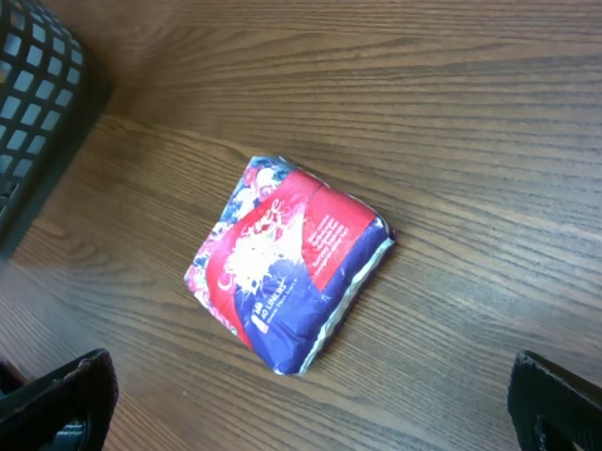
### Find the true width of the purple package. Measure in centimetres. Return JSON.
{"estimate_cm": 12.1}

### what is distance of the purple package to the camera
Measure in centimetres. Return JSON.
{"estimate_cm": 28.4}

